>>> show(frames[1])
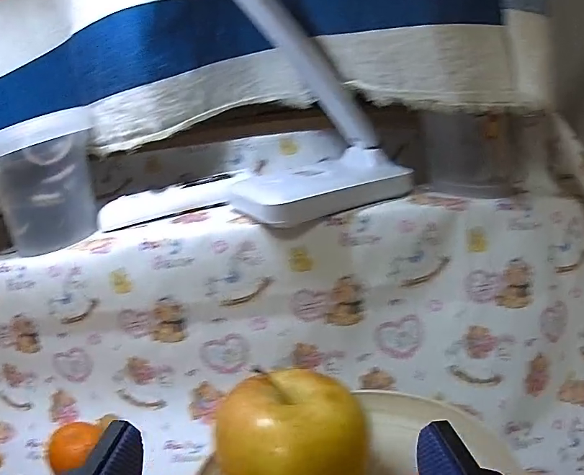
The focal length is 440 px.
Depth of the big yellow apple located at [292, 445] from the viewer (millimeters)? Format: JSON {"value_mm": 192}
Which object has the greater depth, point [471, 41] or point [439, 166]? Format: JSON {"value": "point [439, 166]"}
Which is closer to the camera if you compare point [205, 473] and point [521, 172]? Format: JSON {"value": "point [205, 473]"}
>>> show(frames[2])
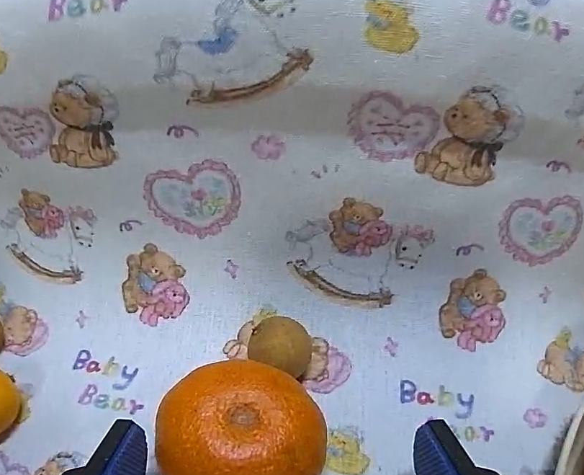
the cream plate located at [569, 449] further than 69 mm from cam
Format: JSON {"value": true}
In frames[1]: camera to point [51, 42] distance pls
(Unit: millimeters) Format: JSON {"value_mm": 325}
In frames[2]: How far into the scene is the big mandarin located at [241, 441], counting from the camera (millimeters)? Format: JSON {"value_mm": 105}
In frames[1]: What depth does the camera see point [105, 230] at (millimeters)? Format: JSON {"value_mm": 337}
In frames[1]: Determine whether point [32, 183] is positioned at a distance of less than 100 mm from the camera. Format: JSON {"value": false}
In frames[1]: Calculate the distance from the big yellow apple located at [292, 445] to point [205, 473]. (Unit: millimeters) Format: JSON {"value_mm": 77}
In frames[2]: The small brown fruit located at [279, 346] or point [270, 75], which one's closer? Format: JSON {"value": "point [270, 75]"}
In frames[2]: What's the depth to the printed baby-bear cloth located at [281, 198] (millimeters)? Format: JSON {"value_mm": 157}
